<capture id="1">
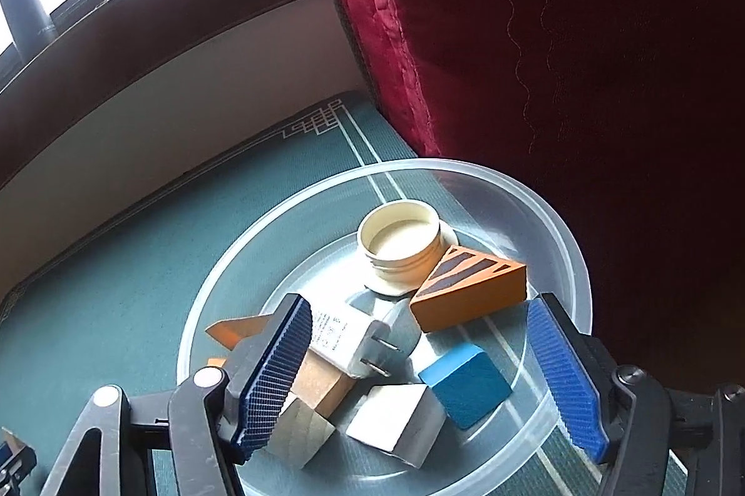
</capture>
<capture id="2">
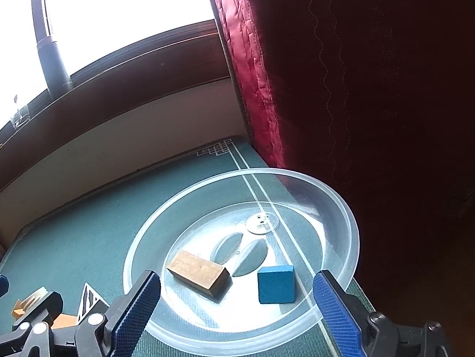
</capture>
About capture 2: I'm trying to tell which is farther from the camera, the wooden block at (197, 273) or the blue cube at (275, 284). The wooden block.
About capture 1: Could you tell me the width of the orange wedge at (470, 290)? Around 0.056 m.
